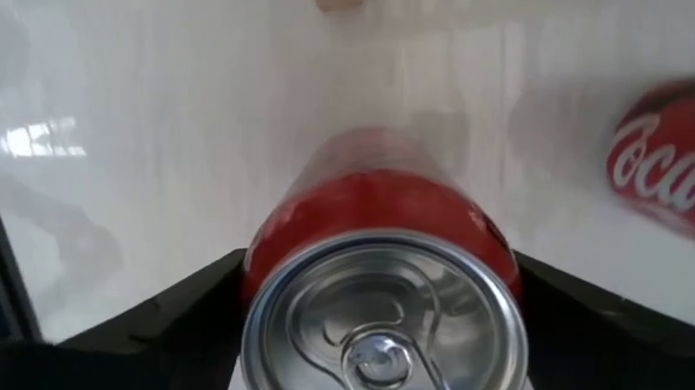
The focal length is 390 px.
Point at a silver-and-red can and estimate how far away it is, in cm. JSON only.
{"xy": [386, 338], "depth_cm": 7.5}
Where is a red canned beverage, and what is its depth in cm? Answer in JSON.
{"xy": [667, 159], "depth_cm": 13.9}
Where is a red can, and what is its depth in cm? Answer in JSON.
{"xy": [372, 184], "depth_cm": 8.0}
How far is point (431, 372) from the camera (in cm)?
7.7
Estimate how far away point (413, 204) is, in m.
0.077
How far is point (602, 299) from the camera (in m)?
0.078
